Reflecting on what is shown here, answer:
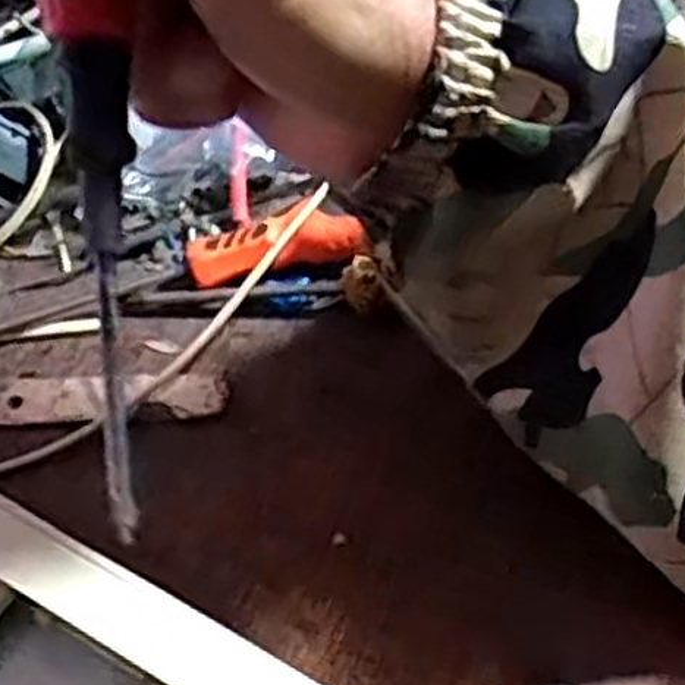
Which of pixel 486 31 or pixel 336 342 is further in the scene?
pixel 336 342

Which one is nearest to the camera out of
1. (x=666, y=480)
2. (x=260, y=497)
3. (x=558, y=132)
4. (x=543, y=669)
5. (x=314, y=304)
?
(x=558, y=132)

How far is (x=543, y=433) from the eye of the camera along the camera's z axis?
279 millimetres

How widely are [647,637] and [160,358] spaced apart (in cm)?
20.5

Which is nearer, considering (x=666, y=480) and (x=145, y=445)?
(x=666, y=480)

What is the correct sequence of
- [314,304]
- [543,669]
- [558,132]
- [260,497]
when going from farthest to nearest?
[314,304] → [260,497] → [543,669] → [558,132]

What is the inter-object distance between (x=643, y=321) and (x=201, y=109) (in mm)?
126

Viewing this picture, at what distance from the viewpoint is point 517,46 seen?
22.9 cm

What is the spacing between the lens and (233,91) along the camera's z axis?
0.256 m

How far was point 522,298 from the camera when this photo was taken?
10.45 inches

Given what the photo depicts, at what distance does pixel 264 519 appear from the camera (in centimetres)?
34.4

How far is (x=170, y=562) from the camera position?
33.9cm

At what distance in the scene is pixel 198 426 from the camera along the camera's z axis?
36.6 centimetres

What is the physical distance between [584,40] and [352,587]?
7.46 inches

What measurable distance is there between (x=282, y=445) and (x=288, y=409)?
0.014 m

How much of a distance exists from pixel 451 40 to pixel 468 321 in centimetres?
7.7

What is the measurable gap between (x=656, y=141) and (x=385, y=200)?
70mm

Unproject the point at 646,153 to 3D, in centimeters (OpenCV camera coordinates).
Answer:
(7.5, -4.7, 23.9)

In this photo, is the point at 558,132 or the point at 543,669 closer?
the point at 558,132

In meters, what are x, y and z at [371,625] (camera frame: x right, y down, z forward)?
(0.010, 0.092, 0.318)

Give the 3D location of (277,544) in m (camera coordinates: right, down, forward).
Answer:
(-0.021, 0.069, 0.338)

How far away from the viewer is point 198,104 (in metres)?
0.262

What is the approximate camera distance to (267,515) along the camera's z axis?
1.130ft
